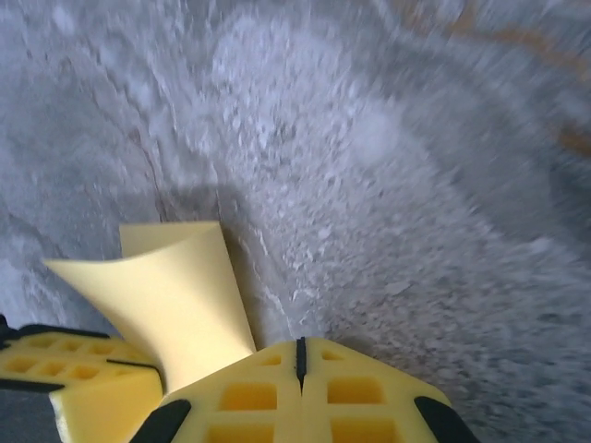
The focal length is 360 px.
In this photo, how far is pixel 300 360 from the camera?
7.8 cm

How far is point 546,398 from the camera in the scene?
2.57 inches

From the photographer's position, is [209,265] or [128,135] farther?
[128,135]

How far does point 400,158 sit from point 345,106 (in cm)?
1.9

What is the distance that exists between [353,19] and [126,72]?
0.369 ft

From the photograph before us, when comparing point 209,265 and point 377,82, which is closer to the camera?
point 377,82

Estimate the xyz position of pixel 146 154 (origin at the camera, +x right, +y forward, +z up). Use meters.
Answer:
(-0.062, 0.149, 0.028)

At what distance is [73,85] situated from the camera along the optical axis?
191 millimetres

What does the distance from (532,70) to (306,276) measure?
68mm

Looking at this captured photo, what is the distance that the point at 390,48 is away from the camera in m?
0.078

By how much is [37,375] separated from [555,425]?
16.2 cm

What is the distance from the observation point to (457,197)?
7.2 centimetres

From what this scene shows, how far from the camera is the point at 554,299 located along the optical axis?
0.063 meters

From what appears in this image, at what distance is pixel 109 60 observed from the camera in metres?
0.162

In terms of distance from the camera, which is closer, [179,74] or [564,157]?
[564,157]

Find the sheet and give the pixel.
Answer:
(176, 291)

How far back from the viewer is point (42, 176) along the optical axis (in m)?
0.240

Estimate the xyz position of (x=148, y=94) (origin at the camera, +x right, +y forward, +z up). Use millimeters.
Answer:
(-59, 143, 51)
